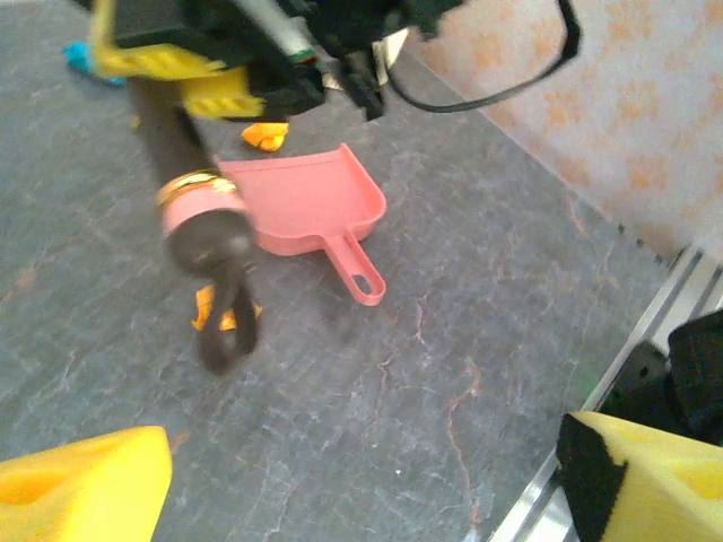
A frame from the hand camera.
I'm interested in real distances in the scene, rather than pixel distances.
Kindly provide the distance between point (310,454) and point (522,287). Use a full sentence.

Point (310,454) and point (522,287) are 10.8 in apart.

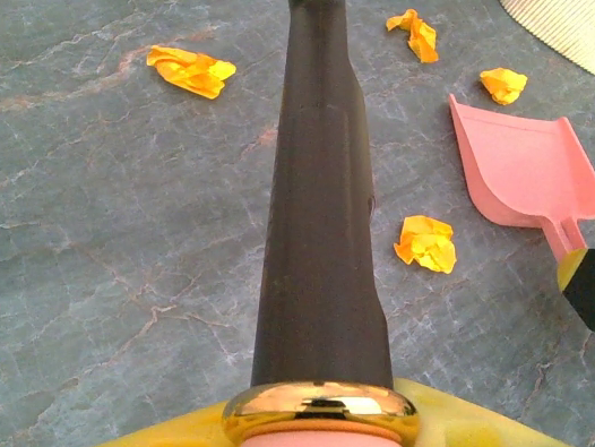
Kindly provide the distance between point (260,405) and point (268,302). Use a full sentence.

Point (260,405) and point (268,302) are 0.7 in apart.

